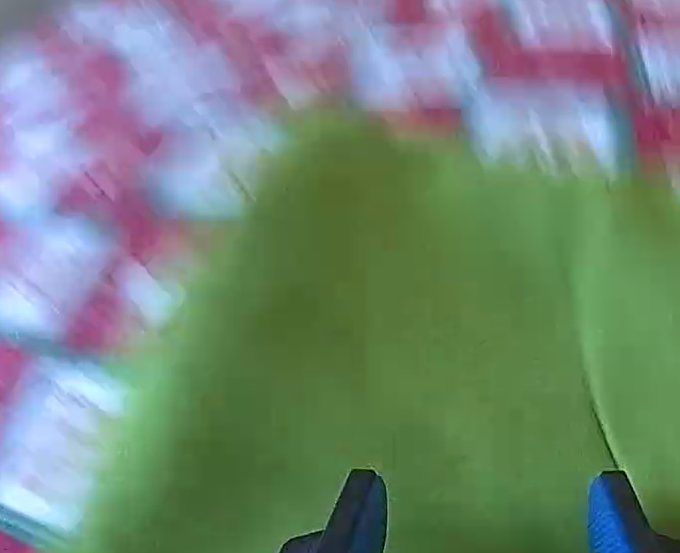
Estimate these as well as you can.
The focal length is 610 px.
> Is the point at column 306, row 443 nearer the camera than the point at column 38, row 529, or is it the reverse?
point at column 306, row 443
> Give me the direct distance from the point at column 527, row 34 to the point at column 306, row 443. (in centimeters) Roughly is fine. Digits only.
34
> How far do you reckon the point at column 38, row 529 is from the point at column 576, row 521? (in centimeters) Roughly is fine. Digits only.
20
